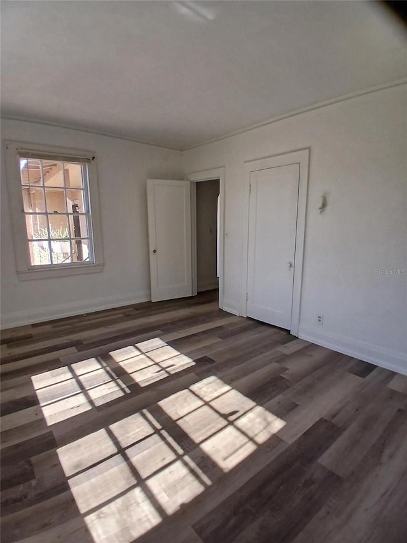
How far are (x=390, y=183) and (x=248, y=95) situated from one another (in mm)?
1612

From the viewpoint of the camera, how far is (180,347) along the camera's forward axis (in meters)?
3.22

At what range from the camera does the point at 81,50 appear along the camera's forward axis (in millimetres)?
2023

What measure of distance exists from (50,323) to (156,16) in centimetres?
372

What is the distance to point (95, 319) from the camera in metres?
4.06

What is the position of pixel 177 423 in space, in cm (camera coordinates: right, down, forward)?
(-19, 112, 203)

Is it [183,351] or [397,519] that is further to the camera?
[183,351]

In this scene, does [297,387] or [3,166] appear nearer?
[297,387]

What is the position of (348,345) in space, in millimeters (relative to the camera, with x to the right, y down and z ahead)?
(1596, 810, 3006)

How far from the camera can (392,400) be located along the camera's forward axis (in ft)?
7.42

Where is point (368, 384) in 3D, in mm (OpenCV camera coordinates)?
(1499, 1023, 2486)

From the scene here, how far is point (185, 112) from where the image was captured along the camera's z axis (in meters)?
3.20

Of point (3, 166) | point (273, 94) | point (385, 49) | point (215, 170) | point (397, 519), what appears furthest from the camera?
point (215, 170)

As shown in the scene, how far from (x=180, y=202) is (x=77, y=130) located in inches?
74.4

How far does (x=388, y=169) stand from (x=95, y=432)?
3325 mm

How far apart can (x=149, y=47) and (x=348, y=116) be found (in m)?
2.02

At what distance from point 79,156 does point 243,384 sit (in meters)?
3.75

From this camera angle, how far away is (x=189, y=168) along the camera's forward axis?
4914 mm

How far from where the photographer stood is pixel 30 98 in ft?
9.45

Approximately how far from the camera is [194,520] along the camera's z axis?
137 centimetres

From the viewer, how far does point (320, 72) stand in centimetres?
233

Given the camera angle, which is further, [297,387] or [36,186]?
[36,186]

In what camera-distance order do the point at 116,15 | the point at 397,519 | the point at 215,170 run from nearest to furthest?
1. the point at 397,519
2. the point at 116,15
3. the point at 215,170
